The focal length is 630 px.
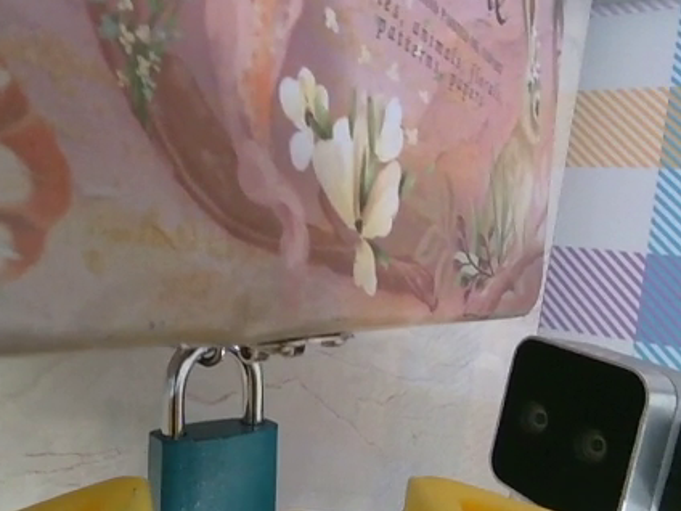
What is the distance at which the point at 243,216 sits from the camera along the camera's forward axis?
77mm

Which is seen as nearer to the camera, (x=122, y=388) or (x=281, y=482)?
(x=122, y=388)

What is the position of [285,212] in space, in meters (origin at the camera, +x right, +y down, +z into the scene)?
(-0.008, -0.006, 0.085)

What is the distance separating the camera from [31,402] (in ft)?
0.482

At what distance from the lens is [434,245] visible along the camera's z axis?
0.407 ft

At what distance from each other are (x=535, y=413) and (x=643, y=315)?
0.527 meters

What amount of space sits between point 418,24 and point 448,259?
4.6 cm

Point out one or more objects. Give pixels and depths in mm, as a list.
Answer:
- pink tin (172, 92): 65 mm
- small blue padlock (214, 495): 106 mm

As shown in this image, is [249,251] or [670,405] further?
[670,405]

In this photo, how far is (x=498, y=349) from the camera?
19.69 inches

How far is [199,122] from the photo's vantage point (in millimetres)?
69

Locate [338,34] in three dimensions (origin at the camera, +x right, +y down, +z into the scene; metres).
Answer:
(-0.001, -0.032, 0.092)

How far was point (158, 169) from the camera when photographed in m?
0.065

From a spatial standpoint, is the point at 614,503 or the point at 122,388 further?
the point at 122,388

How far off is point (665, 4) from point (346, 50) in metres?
0.734

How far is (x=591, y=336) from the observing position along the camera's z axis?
2.142 ft

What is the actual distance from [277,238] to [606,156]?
68.0cm

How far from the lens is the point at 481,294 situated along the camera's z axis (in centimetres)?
14.9
